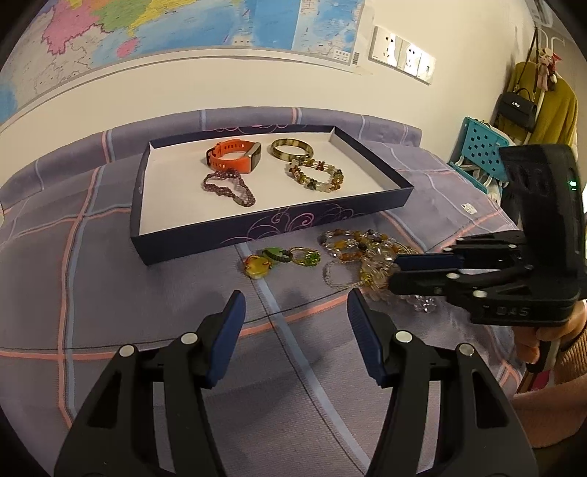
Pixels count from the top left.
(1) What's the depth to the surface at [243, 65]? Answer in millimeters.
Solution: 285 mm
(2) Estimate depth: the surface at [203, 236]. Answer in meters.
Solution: 0.158 m
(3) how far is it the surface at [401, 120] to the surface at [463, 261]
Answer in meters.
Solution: 0.515 m
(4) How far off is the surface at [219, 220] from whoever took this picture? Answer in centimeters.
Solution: 15.4 cm
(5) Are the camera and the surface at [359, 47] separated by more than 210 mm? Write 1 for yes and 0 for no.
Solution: 1
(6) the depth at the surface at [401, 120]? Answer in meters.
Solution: 0.508 m
